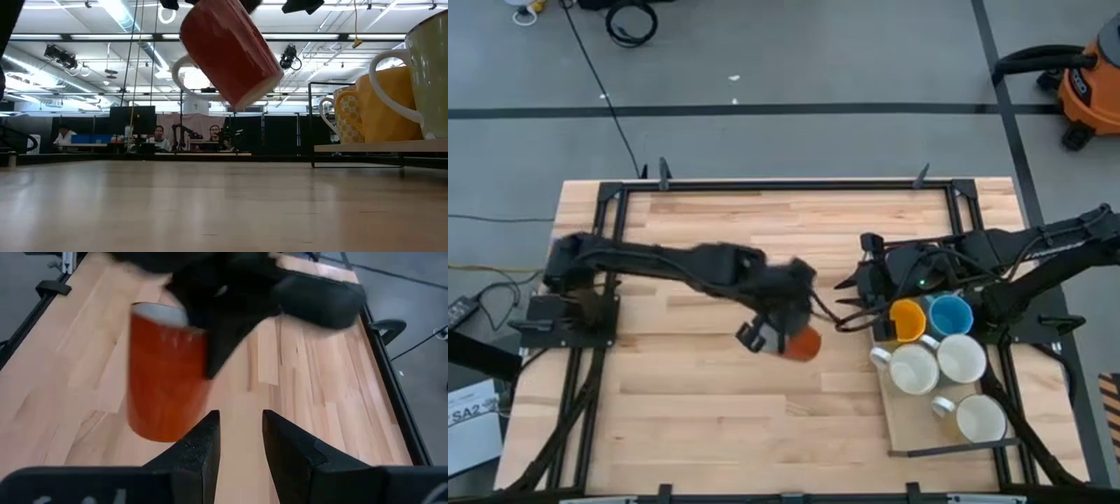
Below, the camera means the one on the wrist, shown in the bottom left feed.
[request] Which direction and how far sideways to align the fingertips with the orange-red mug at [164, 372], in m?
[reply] Left 0.059 m
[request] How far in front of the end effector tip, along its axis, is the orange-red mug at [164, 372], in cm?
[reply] 8.6 cm
